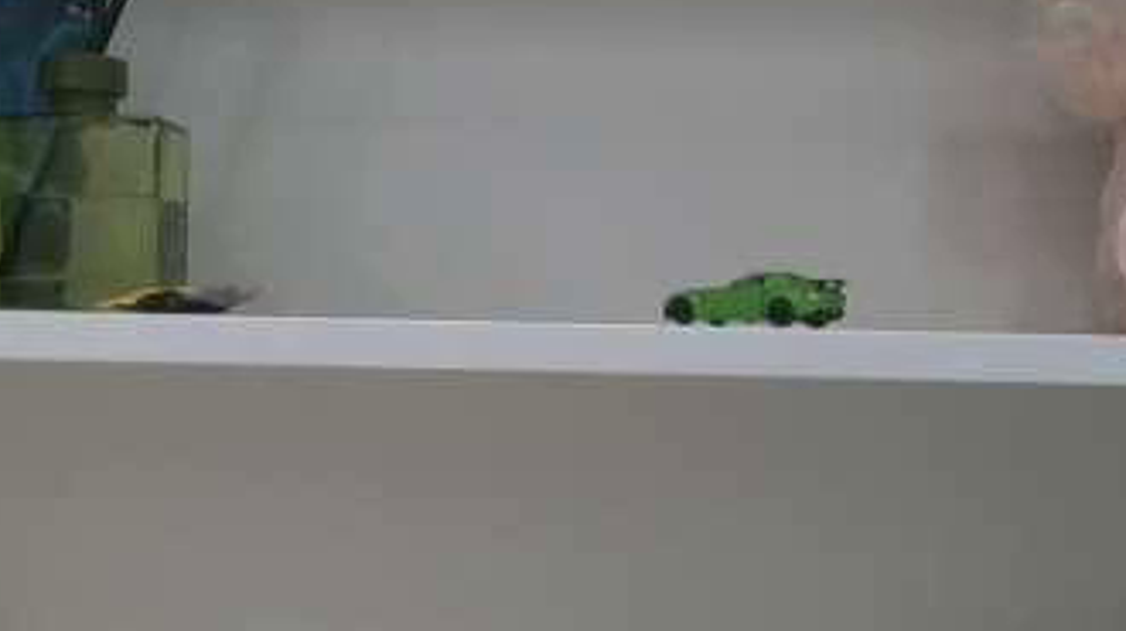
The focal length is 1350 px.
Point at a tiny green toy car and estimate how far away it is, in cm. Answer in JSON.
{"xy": [789, 288], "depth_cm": 58.9}
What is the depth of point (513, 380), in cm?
74.3
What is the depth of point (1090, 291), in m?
0.74
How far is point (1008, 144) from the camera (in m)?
0.73
